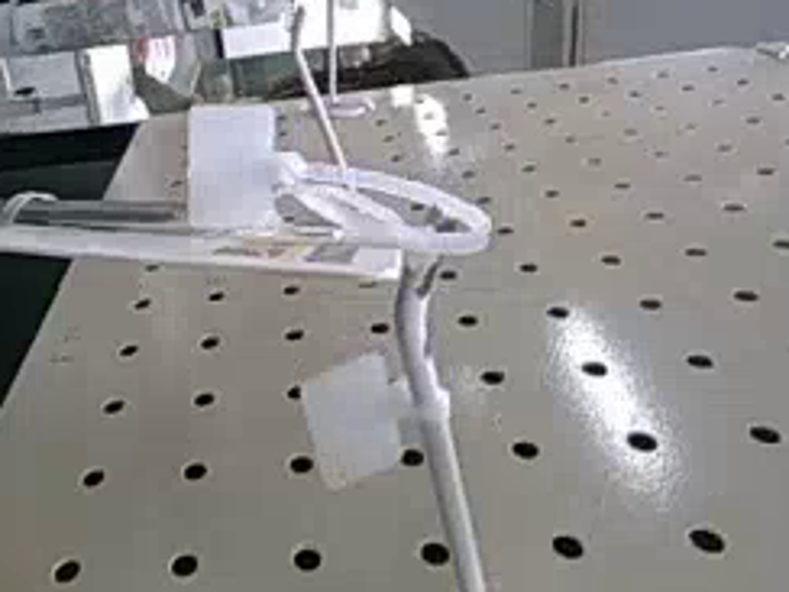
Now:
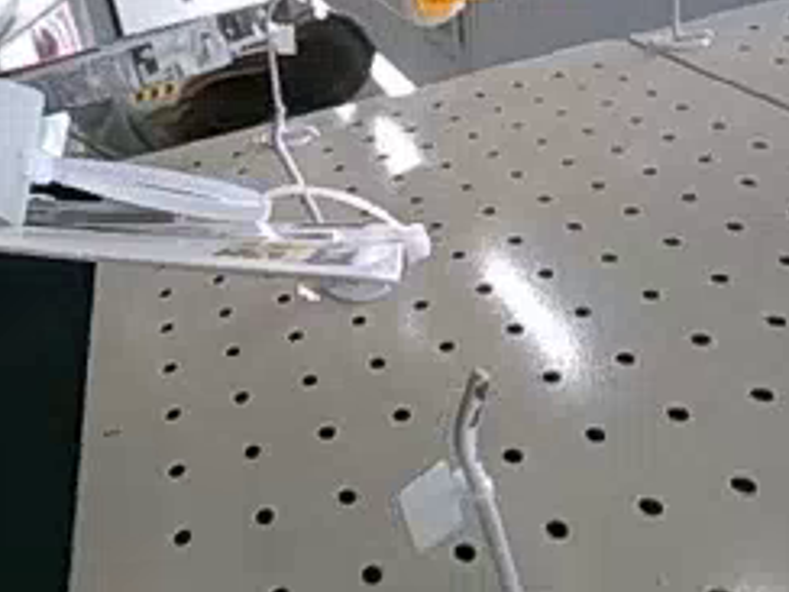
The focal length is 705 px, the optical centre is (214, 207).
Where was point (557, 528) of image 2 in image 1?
[568, 545]
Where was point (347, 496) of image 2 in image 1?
[301, 465]
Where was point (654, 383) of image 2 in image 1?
[736, 394]
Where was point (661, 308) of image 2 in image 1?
[757, 313]
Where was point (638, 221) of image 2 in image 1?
[740, 220]
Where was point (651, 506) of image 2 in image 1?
[709, 540]
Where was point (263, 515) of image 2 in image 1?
[196, 472]
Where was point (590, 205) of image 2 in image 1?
[679, 198]
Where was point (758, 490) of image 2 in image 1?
out of view
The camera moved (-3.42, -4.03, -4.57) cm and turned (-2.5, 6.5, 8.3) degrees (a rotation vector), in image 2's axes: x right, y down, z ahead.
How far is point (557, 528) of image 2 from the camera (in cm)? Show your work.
Match in image 1: (568, 545)
Lens distortion: small
Without the rotation = (568, 545) rotated by (2.5, -6.5, -8.3) degrees = (507, 447)
Shift in y = 447 - 528 = -81 px
Pixels from centre = 447 - 207 = 240 px
Depth = (focal length * move down - pixels from centre * move ahead) / shift = (705 * (-4.03) - 240 * (-4.57)) / (-81) = (-2841.15 - (-1096.8)) / (-81) = -1744.35 / (-81) = 21.5 cm
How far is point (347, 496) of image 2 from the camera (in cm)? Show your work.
Match in image 1: (301, 465)
Lens distortion: small
Without the rotation = (301, 465) rotated by (2.5, -6.5, -8.3) degrees = (253, 419)
Shift in x = 253 - 347 = -94 px
Pixels from centre = 253 - 214 = 39 px
Depth = (focal length * move right - pixels from centre * move ahead) / shift = (705 * (-3.42) - 39 * (-4.57)) / (-94) = (-2411.1 - (-178.23)) / (-94) = -2232.87 / (-94) = 23.8 cm
